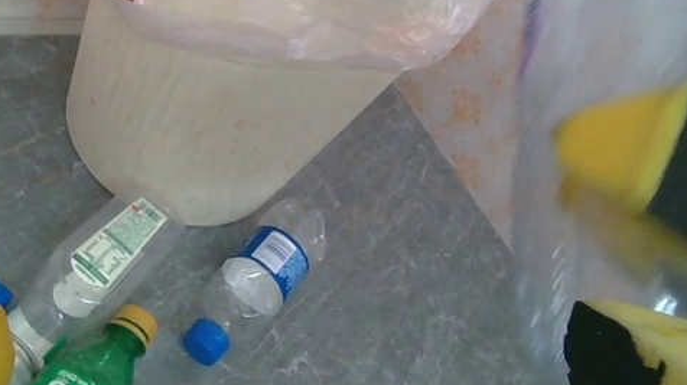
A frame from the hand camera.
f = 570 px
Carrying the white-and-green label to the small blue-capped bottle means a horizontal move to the right in the frame.
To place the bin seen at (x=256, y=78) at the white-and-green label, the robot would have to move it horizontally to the left in the image.
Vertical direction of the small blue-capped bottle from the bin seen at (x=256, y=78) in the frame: down
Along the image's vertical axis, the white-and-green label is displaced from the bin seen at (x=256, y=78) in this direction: down.
